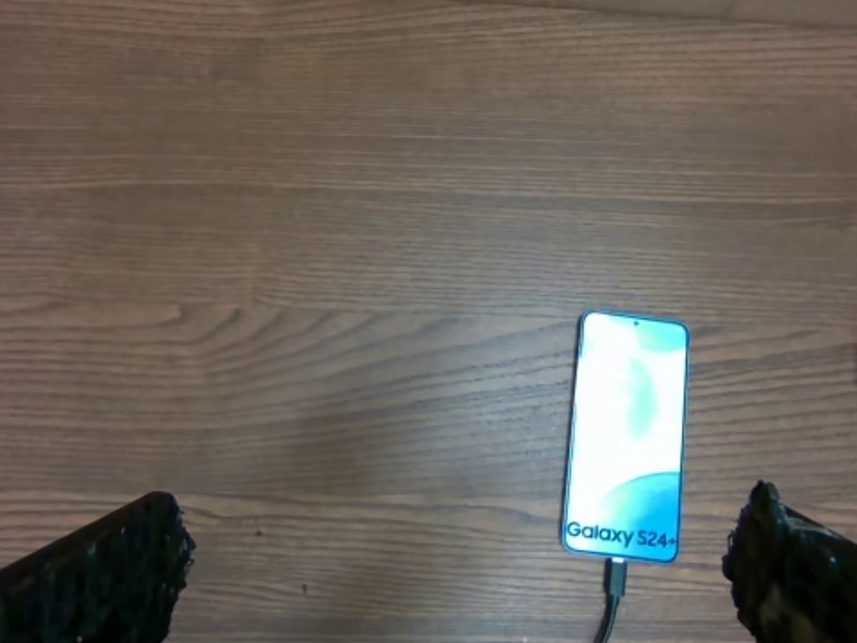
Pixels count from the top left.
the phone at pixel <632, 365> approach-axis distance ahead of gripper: 27.0 centimetres
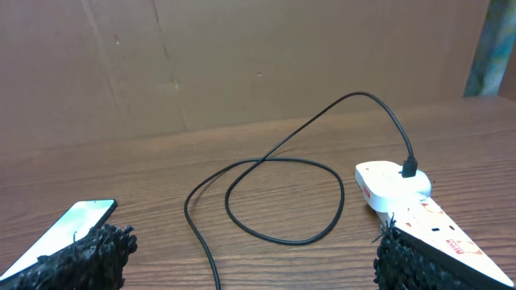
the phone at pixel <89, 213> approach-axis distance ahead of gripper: 24.5 centimetres
